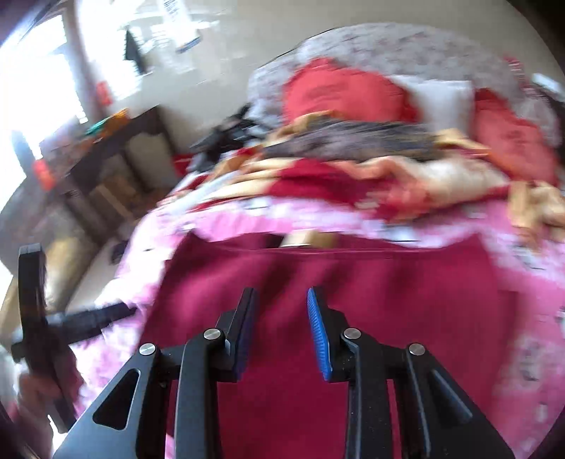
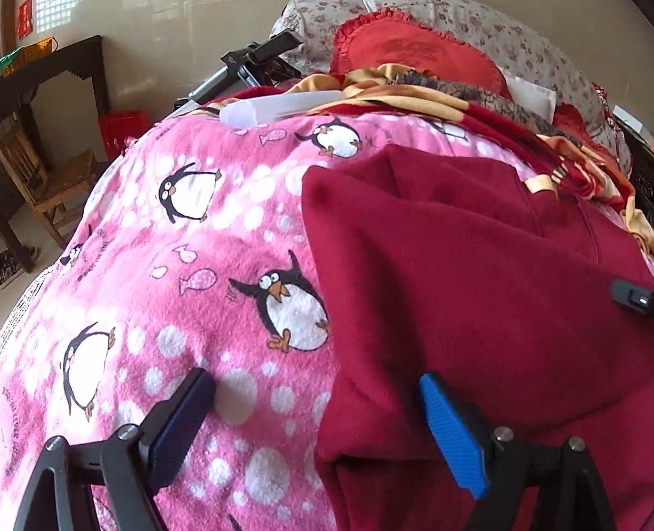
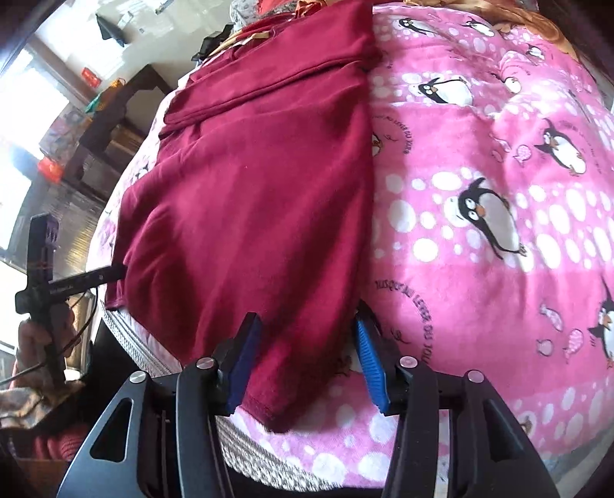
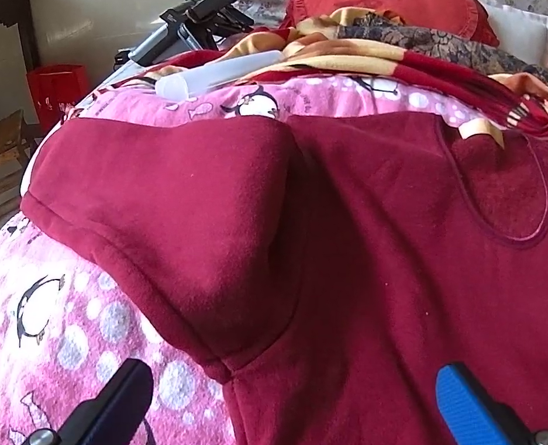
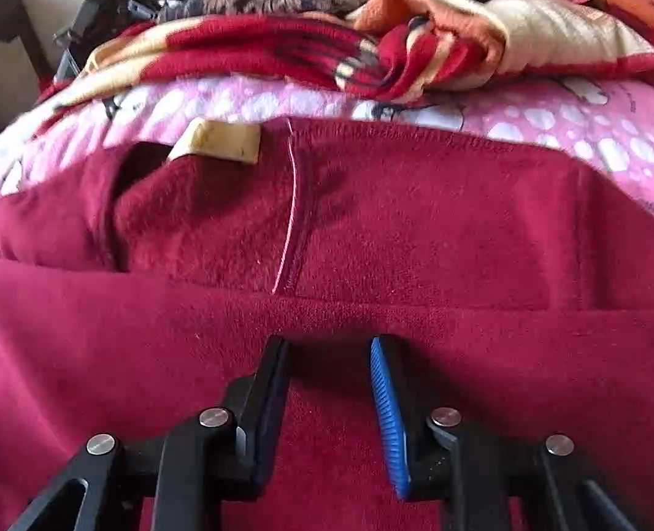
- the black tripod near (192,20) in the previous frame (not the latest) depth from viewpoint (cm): 47.2
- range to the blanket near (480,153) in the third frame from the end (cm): 12.2
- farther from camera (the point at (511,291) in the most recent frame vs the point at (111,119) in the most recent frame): point at (111,119) in the most recent frame
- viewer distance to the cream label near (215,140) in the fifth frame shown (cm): 15.5
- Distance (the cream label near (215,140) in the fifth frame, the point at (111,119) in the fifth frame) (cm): 10.7
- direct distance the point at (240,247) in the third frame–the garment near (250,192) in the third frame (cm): 4.9
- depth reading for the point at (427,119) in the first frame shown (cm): 40.8
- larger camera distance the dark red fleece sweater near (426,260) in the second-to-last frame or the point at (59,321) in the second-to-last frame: dark red fleece sweater near (426,260) in the second-to-last frame
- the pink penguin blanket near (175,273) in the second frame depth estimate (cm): 13.2
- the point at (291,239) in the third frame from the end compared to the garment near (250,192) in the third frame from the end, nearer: point at (291,239) in the third frame from the end
